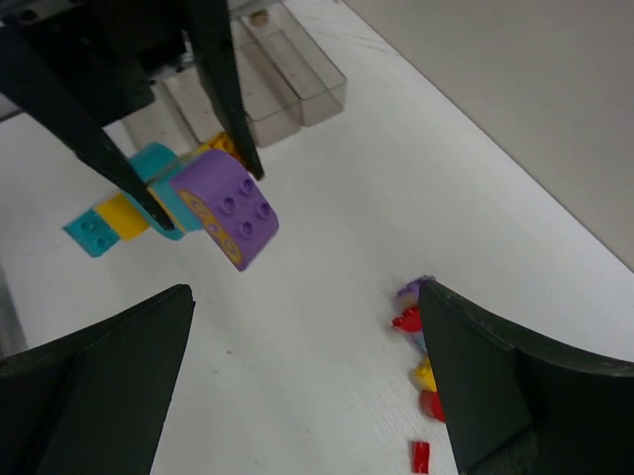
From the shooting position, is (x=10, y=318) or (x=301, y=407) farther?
(x=10, y=318)

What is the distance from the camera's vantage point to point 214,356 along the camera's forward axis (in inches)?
18.55

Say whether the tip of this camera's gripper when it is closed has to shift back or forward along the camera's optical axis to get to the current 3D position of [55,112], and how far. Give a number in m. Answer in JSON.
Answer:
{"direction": "forward", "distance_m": 0.028}

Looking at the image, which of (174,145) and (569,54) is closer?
(569,54)

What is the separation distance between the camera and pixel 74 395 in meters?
0.078

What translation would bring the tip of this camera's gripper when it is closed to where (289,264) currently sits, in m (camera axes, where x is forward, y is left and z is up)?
(0.370, 0.033, -0.013)

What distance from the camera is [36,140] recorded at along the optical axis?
616 mm

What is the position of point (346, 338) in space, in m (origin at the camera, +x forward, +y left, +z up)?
(0.477, -0.033, -0.120)

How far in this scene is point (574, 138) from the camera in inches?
18.90

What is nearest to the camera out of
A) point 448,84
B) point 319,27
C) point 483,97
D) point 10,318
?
point 10,318

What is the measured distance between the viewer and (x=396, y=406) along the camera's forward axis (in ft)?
1.459

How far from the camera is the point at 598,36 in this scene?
1.313 feet

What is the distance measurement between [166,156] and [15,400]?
0.217m

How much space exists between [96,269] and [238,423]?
279mm

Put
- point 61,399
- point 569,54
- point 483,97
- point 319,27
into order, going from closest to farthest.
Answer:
point 61,399 < point 569,54 < point 483,97 < point 319,27

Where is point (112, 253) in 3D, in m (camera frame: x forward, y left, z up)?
(0.531, 0.282, -0.018)

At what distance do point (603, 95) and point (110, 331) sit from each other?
0.524m

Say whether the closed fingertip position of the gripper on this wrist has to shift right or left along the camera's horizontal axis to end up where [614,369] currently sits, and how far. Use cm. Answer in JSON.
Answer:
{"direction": "right", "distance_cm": 5.4}

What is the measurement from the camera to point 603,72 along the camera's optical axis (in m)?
0.413

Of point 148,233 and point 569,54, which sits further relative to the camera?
point 148,233

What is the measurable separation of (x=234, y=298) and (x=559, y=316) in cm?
40.9

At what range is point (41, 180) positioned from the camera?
0.583 meters

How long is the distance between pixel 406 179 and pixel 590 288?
0.278 metres

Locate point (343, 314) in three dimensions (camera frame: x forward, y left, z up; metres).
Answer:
(0.490, -0.030, -0.092)

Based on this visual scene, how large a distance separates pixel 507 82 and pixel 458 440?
1.764ft

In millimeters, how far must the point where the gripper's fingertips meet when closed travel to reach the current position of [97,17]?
160

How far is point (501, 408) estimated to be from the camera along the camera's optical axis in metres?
0.083
